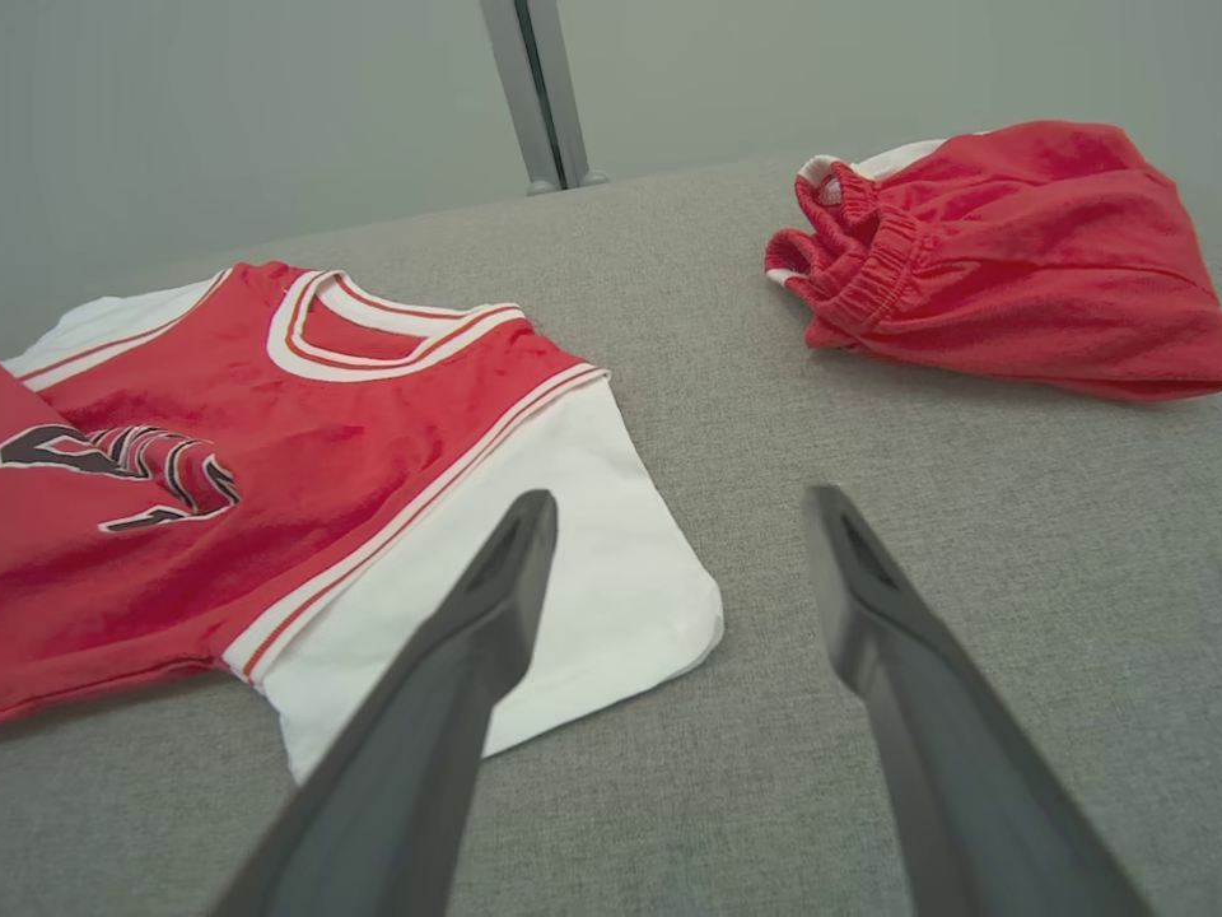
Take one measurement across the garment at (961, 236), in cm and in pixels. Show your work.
True span ≈ 15.9 cm
Edges: (801, 209), (1208, 279)
Span in pixels = √((1208 - 801)² + (279 - 209)²) = 413 px
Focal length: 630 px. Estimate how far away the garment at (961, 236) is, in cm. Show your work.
Distance from the camera = focal length × true span / span in pixels = 630 × 15.9 / 413 = 24.3 cm
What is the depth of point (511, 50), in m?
0.703
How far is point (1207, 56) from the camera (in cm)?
70.2
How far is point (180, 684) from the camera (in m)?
0.212
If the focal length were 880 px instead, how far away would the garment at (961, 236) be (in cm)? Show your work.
Distance from the camera = focal length × true span / span in pixels = 880 × 15.9 / 413 = 33.9 cm
